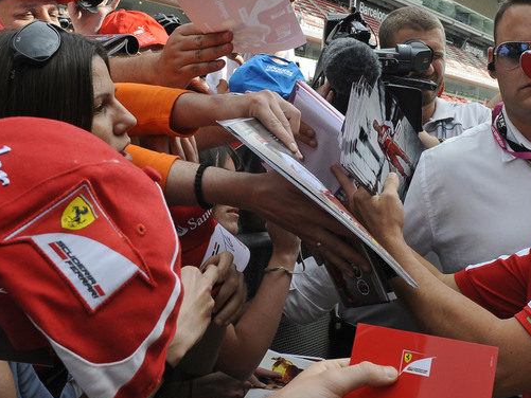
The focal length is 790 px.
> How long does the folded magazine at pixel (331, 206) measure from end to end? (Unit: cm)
26.3 centimeters
